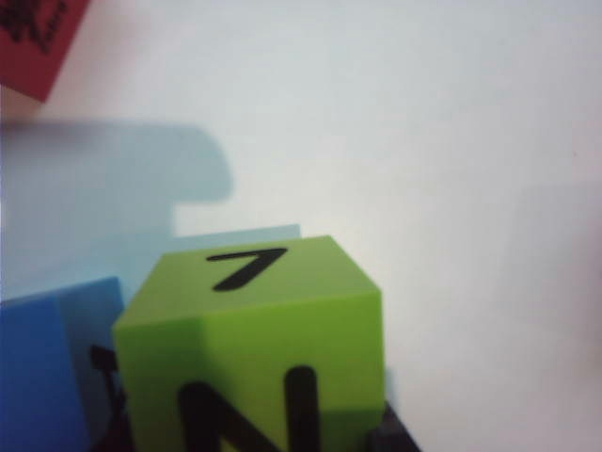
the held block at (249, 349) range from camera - 7 cm
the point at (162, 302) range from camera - 8 cm
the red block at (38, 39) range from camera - 13 cm
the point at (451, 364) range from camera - 17 cm
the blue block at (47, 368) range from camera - 10 cm
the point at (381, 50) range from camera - 16 cm
